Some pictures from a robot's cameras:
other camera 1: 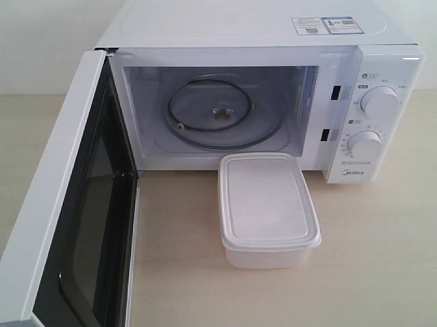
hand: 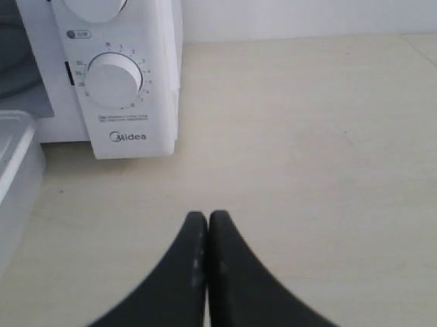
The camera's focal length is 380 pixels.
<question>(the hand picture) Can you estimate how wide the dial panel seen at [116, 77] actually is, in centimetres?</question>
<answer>4.6 centimeters.</answer>
